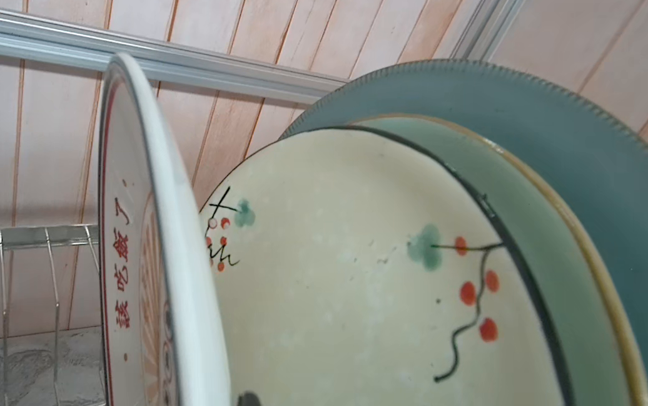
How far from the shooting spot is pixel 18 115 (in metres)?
0.36

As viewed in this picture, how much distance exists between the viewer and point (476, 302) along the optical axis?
0.14m

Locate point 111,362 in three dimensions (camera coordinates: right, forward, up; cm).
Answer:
(-10.8, 19.8, -7.6)

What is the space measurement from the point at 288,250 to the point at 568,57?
541mm

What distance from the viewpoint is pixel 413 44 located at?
2.023 feet

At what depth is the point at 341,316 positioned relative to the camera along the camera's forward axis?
0.16 m

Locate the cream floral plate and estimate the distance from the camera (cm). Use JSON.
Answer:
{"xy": [348, 312], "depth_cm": 16.3}

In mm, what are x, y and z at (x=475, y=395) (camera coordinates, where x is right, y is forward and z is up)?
(40, 134, -50)

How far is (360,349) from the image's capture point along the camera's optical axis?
0.516 feet

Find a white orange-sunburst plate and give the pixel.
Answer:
(153, 279)

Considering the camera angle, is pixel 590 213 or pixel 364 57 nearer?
pixel 590 213

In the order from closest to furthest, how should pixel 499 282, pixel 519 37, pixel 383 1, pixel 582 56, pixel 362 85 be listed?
pixel 499 282
pixel 362 85
pixel 383 1
pixel 582 56
pixel 519 37

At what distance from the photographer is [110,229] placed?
0.18 metres

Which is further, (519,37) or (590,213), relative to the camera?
(519,37)

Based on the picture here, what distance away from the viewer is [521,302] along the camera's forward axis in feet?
0.43

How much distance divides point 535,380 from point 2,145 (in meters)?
0.46

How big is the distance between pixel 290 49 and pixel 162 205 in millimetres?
471

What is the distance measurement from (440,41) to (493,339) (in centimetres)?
57.3

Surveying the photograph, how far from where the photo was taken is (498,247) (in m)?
0.14
